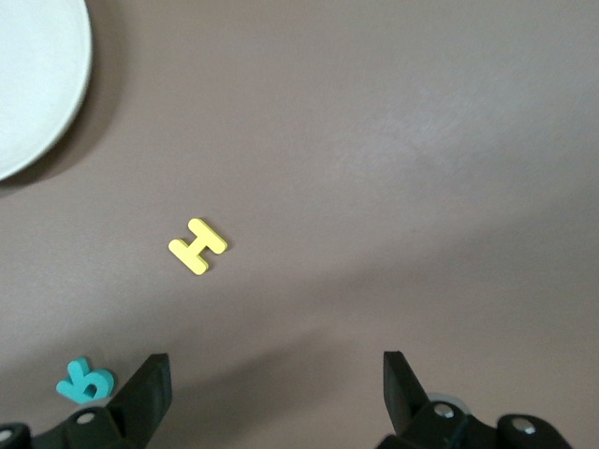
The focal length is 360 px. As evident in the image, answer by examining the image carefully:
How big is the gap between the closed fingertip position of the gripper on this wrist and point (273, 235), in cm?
11.5

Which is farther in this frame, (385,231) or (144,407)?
(385,231)

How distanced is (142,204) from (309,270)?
131 millimetres

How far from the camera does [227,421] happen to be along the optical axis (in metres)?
0.27

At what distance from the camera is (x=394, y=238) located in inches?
10.48

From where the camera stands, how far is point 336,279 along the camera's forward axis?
0.27 metres

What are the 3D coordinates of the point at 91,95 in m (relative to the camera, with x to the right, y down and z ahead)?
(-0.154, -0.095, 0.263)

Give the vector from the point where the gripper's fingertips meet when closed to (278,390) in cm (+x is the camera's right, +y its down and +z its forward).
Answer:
(-0.6, 6.2, 10.2)

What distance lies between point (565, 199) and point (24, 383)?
423 millimetres

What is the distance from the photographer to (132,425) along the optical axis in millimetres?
115

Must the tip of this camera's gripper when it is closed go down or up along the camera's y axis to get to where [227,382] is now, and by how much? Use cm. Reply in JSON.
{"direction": "down", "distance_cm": 5.5}

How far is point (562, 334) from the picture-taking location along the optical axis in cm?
26.9

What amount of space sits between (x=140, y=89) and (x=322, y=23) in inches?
5.57

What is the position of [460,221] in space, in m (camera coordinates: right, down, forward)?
(0.117, -0.003, 0.267)

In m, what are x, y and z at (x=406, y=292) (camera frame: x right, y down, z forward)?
(0.077, 0.049, 0.267)

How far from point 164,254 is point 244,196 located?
0.238 feet

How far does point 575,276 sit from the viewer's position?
269 mm

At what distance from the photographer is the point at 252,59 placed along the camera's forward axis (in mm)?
264

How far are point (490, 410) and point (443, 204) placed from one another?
158mm

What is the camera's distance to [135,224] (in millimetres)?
264

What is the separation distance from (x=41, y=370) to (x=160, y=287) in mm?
107

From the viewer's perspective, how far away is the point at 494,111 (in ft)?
0.87

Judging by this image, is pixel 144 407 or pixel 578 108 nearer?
pixel 144 407

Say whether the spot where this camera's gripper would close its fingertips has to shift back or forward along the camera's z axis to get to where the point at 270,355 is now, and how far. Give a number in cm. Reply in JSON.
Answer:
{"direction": "forward", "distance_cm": 10.2}
